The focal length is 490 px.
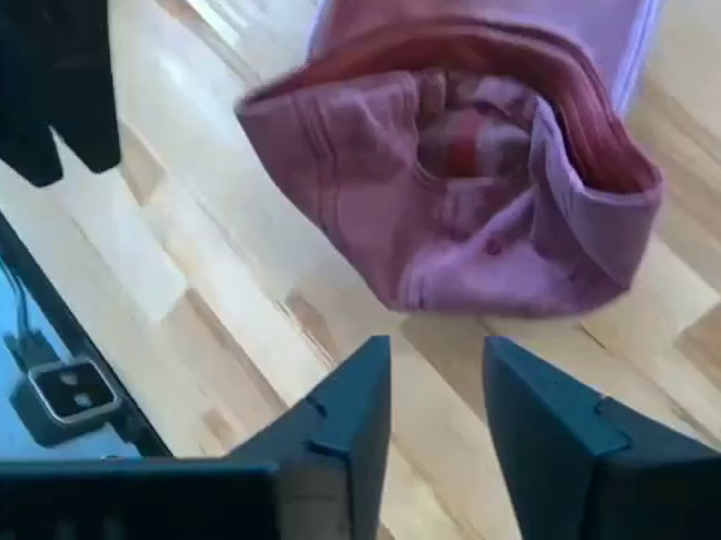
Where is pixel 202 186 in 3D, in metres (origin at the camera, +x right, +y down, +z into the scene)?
(-0.105, -0.056, 0.335)

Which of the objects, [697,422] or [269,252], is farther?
[269,252]

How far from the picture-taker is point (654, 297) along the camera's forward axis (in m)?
0.23

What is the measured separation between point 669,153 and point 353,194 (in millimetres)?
157

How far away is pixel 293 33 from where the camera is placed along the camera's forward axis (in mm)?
309

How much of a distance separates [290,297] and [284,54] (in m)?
0.15

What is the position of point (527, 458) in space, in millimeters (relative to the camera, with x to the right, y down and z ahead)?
(28, 31, 78)

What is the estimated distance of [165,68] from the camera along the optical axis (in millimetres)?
348

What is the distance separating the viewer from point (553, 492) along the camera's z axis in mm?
68

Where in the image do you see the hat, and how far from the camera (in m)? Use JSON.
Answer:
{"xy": [464, 195], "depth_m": 0.252}

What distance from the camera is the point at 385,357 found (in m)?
0.09

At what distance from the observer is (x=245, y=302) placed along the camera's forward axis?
0.32 meters

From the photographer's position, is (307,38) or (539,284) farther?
(307,38)

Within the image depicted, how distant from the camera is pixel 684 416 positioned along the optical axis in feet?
0.74

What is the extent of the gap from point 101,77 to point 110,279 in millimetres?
227

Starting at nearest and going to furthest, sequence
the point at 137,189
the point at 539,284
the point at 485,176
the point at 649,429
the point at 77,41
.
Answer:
the point at 649,429, the point at 77,41, the point at 539,284, the point at 485,176, the point at 137,189

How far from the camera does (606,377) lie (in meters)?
0.24

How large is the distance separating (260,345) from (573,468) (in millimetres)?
272
